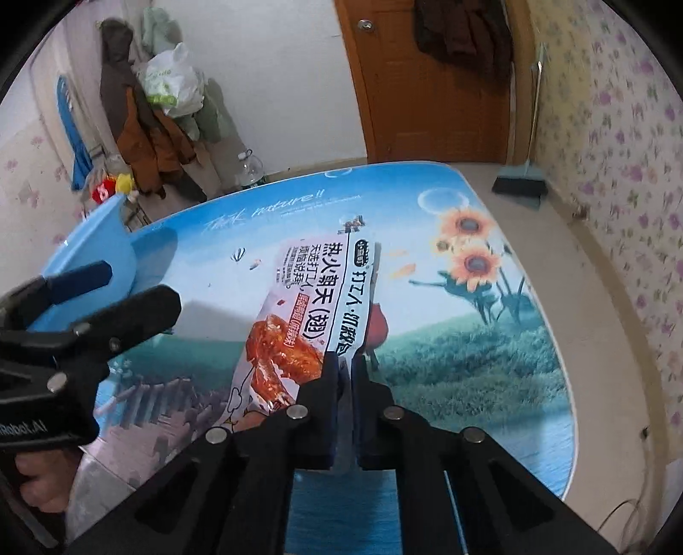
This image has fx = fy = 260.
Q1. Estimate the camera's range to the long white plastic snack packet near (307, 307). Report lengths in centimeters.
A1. ~15.4 centimeters

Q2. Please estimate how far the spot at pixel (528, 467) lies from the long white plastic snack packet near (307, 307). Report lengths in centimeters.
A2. ~15.0 centimeters

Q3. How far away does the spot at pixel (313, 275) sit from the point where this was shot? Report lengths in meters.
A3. ~0.170 meters

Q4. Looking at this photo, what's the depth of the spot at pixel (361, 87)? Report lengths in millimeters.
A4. ~1069 millimeters

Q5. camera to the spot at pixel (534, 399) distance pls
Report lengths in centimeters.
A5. ~9.8 centimeters

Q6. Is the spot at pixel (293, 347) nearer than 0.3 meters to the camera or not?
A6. yes

